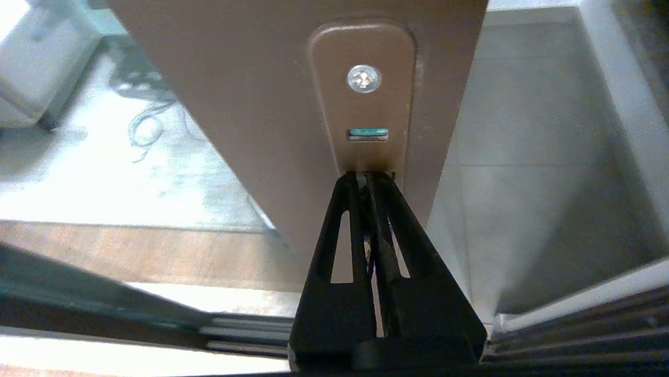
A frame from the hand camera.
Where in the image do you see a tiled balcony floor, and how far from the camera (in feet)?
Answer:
x=528, y=209, 4.1 feet
